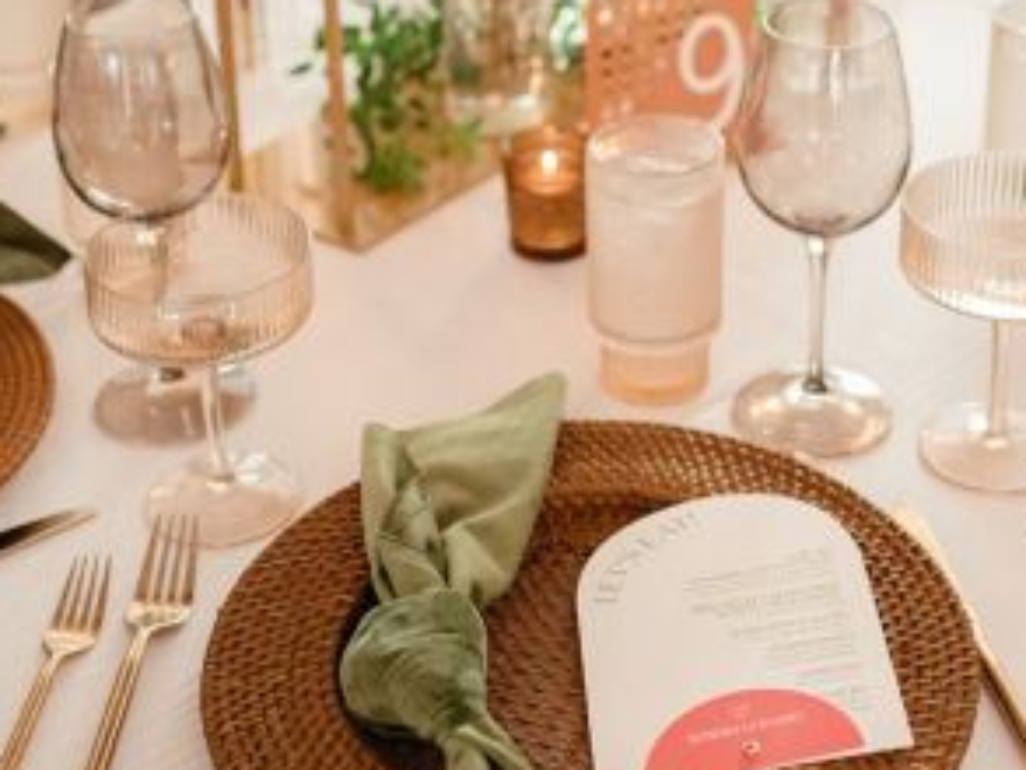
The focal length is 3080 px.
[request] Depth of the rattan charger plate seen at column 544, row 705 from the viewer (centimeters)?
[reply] 130.0
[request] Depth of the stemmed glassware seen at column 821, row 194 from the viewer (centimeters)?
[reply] 146.2
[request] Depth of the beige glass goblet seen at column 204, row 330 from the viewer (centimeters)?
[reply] 138.4
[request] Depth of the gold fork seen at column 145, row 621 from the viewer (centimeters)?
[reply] 135.3
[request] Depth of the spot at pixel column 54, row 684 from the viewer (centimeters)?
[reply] 132.4
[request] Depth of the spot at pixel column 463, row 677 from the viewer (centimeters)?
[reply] 124.2
